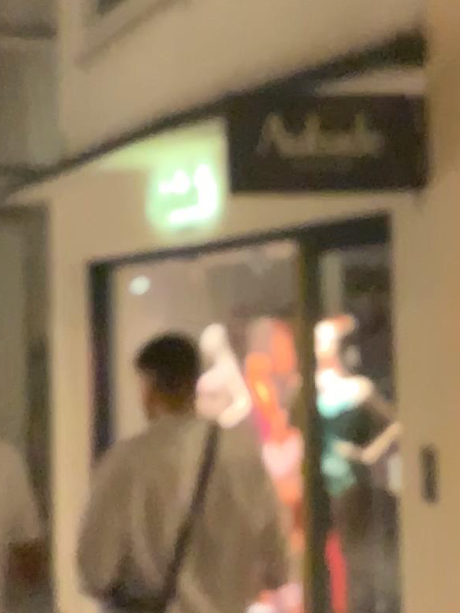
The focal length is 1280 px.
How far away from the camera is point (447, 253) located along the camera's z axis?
4.60 m

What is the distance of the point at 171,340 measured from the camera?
11.3ft

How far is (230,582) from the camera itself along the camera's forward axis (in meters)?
3.35

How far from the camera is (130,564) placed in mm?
3273

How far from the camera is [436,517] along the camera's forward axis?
478 cm

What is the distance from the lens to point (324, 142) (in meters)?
4.63

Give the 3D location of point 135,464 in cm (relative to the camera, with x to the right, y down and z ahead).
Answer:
(-24, 41, 330)

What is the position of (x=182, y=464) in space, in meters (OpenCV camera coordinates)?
(-0.12, 0.40, 3.29)

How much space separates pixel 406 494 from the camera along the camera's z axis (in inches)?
193

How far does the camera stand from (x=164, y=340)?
3427mm

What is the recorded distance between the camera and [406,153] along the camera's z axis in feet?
15.3
